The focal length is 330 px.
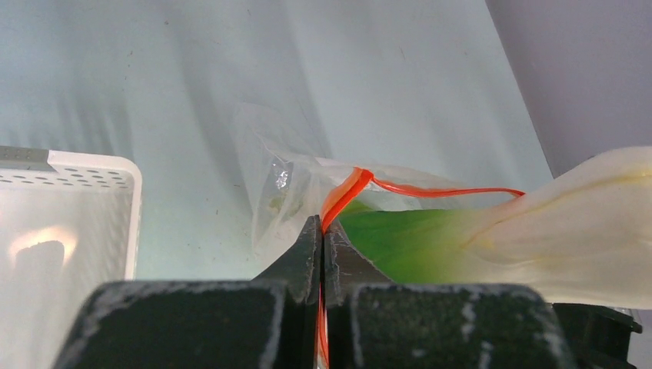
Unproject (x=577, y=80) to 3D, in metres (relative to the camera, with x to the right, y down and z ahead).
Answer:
(0.455, -0.191, 0.597)

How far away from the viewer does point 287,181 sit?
1.271 ft

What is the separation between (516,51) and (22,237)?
82.8 cm

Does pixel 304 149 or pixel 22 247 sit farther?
pixel 304 149

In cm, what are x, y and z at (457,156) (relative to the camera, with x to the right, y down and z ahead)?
(20.5, -4.5, 52.3)

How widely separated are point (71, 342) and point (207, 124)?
382 mm

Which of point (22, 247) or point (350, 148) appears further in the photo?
point (350, 148)

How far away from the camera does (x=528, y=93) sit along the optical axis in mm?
677

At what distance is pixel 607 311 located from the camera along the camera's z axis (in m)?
0.369

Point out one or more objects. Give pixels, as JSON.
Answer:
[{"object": "zipper", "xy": [347, 192]}]

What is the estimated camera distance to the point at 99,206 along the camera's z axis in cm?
32.4

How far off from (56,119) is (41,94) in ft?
0.096

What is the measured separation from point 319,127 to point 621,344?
1.369 feet

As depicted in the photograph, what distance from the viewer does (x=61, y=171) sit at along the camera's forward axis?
0.883 feet

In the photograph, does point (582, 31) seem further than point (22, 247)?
Yes

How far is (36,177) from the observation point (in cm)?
28.2

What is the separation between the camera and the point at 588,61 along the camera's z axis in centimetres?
57.6

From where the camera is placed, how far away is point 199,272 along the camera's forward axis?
1.142 feet
